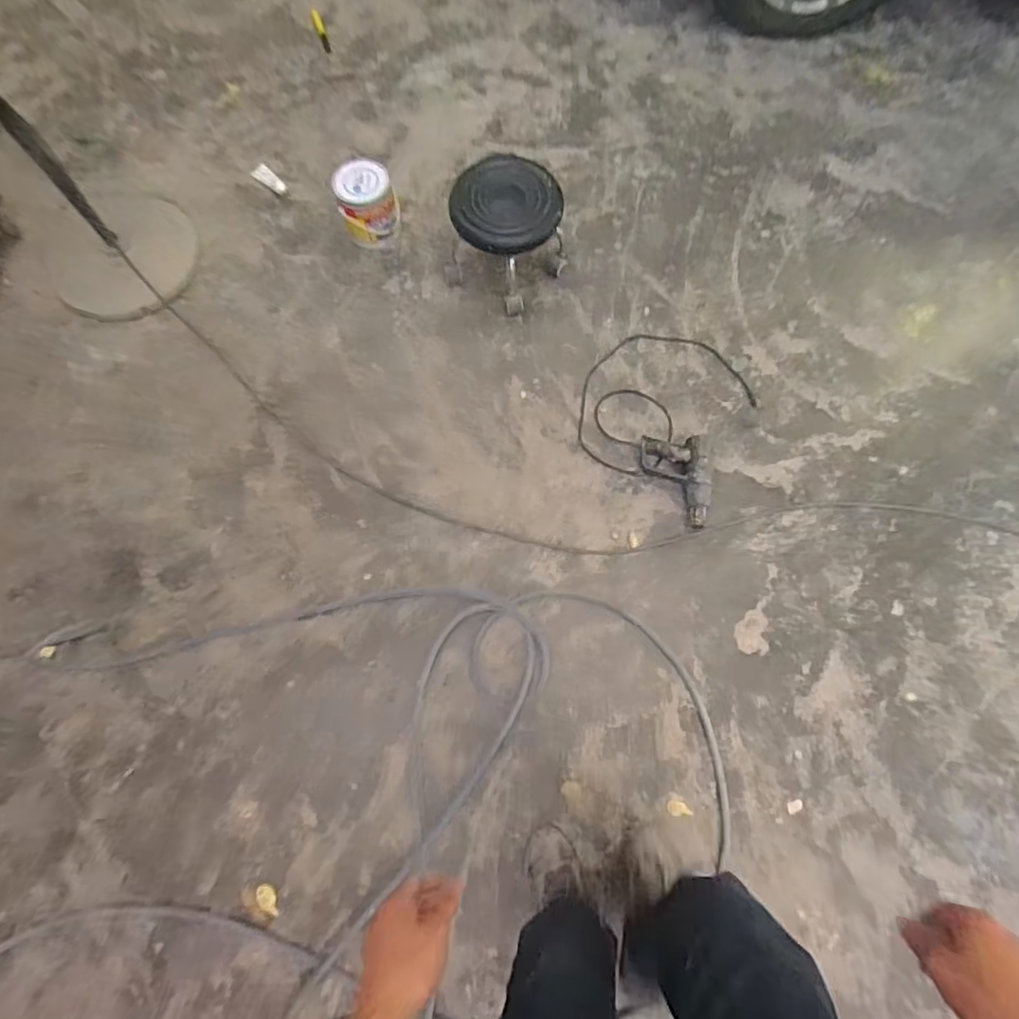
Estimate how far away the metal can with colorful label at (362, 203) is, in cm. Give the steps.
Edge pixels: (352, 159), (383, 248)
Real size ≈ 25.9 cm
Apparent size = √((383 − 352)² + (248 − 159)²) = 94 px
Focal length ≈ 560 px
Distance from the camera = focal length × real size / apparent size = 560 × 25.9 / 94 = 154.3 cm
